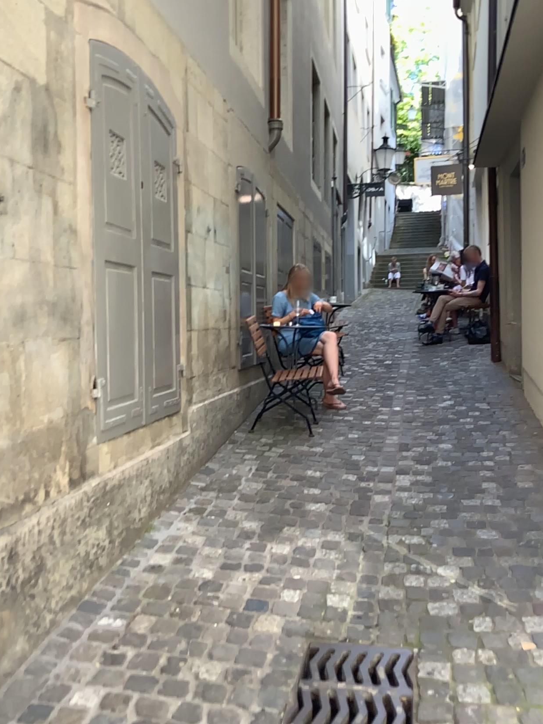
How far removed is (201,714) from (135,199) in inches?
87.1

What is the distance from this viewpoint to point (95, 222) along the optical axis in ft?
9.49

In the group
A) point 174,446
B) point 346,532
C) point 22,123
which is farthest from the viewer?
point 174,446

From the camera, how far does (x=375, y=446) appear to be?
15.9ft

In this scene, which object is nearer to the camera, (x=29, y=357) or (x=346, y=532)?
(x=29, y=357)

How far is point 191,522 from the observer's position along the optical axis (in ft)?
11.5

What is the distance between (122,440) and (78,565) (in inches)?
24.8

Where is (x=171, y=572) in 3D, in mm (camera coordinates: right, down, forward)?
(-424, 887, 2984)

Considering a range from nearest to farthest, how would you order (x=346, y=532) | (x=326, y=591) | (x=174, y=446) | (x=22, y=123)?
(x=22, y=123) < (x=326, y=591) < (x=346, y=532) < (x=174, y=446)

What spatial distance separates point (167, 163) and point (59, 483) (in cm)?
192

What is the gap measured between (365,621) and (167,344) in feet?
5.89

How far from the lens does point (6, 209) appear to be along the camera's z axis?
7.31ft

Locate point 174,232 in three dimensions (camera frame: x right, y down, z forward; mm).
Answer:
(-534, -713, 3831)

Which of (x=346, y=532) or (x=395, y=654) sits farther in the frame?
(x=346, y=532)

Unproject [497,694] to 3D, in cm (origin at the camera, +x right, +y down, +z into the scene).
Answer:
(68, 100, 214)

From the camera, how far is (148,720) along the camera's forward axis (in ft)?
6.79

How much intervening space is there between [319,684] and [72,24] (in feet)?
8.32

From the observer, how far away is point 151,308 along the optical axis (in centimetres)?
350

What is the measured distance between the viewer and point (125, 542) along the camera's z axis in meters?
3.19

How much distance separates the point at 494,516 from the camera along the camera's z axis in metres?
3.54

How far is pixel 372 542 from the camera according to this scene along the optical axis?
330 cm

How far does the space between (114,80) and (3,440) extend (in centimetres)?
174
